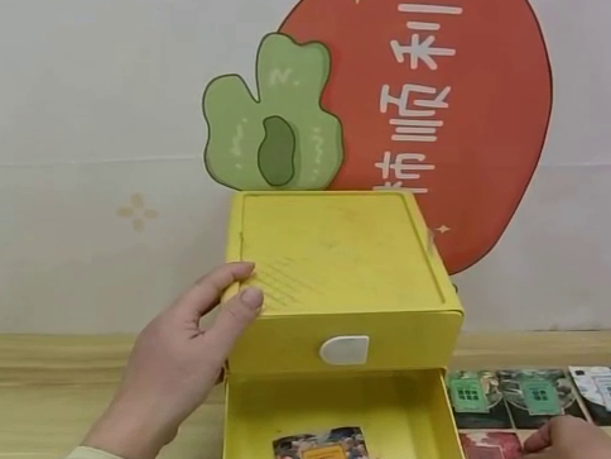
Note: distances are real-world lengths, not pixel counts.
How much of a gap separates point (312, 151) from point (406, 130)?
0.314 ft

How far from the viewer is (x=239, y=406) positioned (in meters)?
0.524

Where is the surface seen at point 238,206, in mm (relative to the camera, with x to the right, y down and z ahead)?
(-64, -24, 582)

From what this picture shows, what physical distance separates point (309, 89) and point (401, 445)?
36.0 cm

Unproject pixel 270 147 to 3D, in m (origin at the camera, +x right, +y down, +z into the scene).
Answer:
(-0.034, -0.087, 0.587)

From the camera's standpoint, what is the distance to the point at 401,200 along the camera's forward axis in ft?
1.939

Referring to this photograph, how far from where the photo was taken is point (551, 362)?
27.19 inches

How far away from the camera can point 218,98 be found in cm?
56.5

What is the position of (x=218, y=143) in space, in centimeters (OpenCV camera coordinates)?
(-8.3, -9.1, 58.8)

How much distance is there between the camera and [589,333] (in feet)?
2.444

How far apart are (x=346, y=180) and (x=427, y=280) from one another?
0.183 metres

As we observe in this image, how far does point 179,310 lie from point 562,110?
414 millimetres

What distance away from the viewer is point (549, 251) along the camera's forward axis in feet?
2.199

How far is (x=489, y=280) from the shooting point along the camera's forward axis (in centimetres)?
69.5

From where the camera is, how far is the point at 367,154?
1.981ft

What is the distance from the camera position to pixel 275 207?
0.577 m
